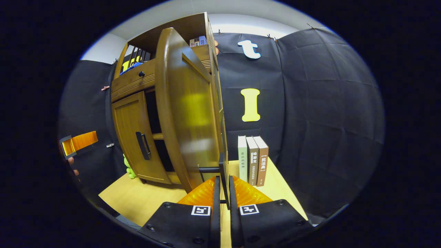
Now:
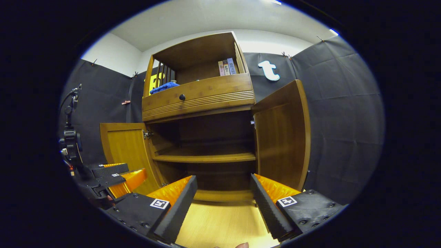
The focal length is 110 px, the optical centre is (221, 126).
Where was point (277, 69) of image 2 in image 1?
[258, 48]
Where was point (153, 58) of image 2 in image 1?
[128, 44]
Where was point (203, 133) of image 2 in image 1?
hidden
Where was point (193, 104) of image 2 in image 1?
[150, 79]
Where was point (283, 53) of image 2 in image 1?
[268, 35]
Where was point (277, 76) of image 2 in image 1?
[258, 55]
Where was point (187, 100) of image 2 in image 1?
[146, 76]
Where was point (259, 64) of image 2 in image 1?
[239, 42]
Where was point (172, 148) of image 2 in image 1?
hidden
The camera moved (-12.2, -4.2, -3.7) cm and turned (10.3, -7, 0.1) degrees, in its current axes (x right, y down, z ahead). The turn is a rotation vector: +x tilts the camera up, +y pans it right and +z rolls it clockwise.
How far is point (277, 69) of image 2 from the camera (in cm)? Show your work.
Same point in image 1: (258, 48)
Lens distortion: too large to triangulate
Depth by eye ≈ 90.8 cm
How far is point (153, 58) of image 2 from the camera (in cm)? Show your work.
Same point in image 1: (128, 44)
Lens distortion: too large to triangulate
Depth by eye ≈ 52.9 cm
